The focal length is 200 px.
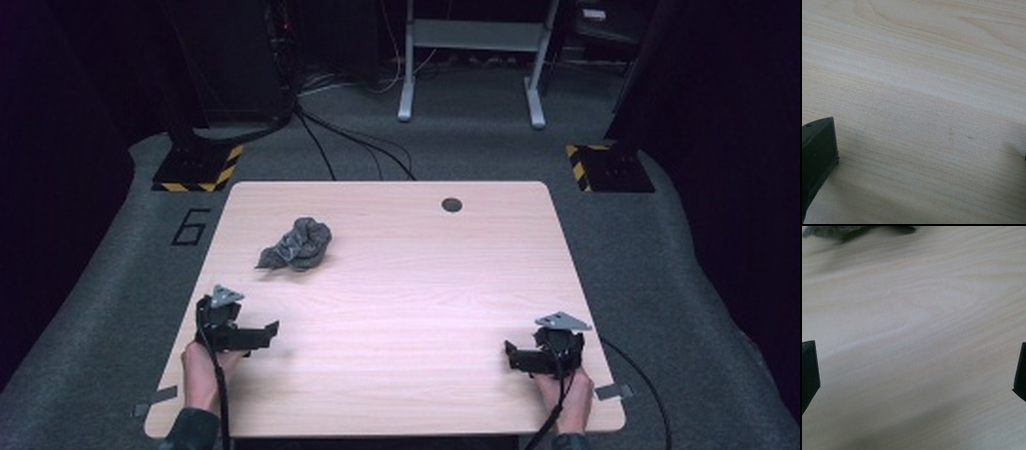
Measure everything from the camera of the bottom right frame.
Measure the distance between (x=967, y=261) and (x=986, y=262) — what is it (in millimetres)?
17

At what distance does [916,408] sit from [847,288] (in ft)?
0.346

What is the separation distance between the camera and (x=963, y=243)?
199 mm

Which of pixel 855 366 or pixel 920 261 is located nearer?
pixel 855 366

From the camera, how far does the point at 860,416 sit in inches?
4.70

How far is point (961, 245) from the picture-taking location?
0.644 feet

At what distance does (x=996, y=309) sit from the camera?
167 millimetres

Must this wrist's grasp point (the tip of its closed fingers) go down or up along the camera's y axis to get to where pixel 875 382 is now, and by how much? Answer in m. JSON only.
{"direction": "down", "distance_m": 0.021}

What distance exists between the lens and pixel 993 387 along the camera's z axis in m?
0.138

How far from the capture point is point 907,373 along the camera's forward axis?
0.135 meters

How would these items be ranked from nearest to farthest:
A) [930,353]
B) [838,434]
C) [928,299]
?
1. [838,434]
2. [930,353]
3. [928,299]

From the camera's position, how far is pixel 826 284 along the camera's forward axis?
16.0 centimetres

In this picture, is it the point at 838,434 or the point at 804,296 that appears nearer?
the point at 838,434

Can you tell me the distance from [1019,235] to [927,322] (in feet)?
0.476

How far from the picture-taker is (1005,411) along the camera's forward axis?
0.132m

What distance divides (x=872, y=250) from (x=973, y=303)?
0.101 m

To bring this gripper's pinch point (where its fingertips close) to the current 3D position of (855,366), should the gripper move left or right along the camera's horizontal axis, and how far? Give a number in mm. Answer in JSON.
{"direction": "left", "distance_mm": 40}

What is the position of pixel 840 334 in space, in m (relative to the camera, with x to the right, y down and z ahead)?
(-0.053, -0.002, 0.141)

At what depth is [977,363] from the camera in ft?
0.472

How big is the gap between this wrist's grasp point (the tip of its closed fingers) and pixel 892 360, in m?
0.029

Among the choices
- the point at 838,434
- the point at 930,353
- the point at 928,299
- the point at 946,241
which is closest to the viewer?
the point at 838,434

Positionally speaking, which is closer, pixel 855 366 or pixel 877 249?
pixel 855 366

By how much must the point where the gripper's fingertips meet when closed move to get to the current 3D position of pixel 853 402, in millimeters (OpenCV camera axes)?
(-38, 33, 8)

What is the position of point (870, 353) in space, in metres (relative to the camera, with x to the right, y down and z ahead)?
(-0.030, 0.011, 0.138)

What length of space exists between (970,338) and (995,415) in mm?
54

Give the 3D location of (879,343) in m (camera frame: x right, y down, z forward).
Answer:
(-0.024, 0.004, 0.142)

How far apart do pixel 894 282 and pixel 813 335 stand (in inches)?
3.00
